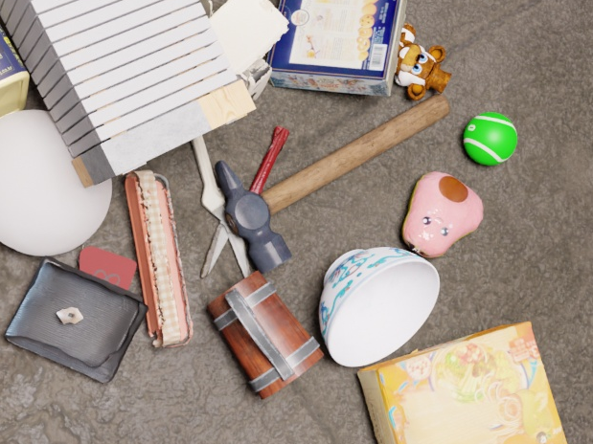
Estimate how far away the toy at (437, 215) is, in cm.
103.4
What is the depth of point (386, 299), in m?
0.918
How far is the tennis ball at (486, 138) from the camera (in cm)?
107.9
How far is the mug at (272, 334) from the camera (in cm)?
89.8
